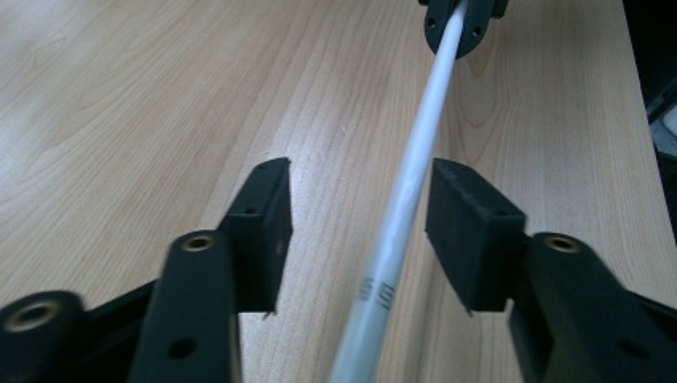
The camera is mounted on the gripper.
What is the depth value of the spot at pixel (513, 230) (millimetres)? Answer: Depth: 72 mm.
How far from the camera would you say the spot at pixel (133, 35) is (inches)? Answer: Close to 9.6 in.
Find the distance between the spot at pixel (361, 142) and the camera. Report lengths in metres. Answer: The spot at pixel (361, 142) sits about 0.198 m away.
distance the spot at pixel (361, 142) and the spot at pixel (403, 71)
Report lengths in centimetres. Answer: Around 6.5 cm, point to point.
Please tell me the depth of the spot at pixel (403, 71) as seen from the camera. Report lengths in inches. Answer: 8.9 in from the camera.
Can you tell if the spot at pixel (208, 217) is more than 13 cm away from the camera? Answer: yep
